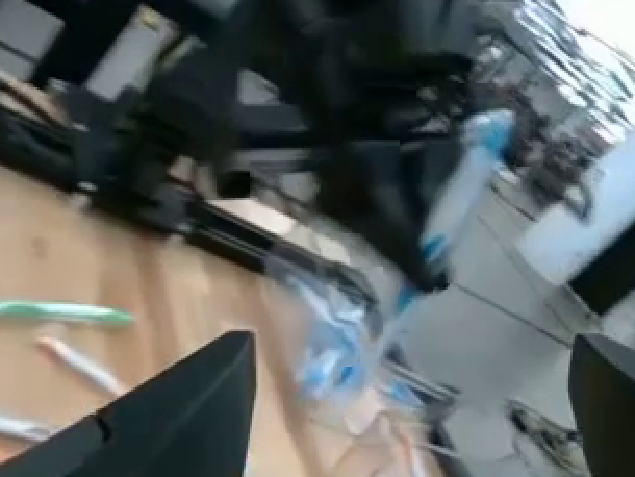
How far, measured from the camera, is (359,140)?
0.334 meters

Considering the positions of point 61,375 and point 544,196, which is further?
point 544,196

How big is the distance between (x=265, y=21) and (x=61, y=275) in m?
0.284

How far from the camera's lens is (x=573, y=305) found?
20.057 feet

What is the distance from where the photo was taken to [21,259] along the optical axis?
0.538 metres

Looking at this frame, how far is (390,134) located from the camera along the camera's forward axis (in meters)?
0.348

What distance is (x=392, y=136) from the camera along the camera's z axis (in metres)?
0.348

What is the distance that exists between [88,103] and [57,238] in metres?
0.236

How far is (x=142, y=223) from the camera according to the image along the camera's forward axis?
0.692 meters

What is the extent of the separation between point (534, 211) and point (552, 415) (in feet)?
8.791

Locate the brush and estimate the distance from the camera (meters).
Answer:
(446,201), 0.347 meters

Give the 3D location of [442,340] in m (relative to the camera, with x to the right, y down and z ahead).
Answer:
(0.708, 0.574, 3.782)

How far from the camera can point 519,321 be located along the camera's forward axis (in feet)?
16.489

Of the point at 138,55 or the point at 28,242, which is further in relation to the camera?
the point at 138,55

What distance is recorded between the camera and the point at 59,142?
2.195 feet

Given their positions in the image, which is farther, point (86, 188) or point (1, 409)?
point (86, 188)

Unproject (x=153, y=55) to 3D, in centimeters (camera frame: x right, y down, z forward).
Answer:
(-24.7, -27.7, 103.9)

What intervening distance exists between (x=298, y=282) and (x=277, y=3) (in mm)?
445
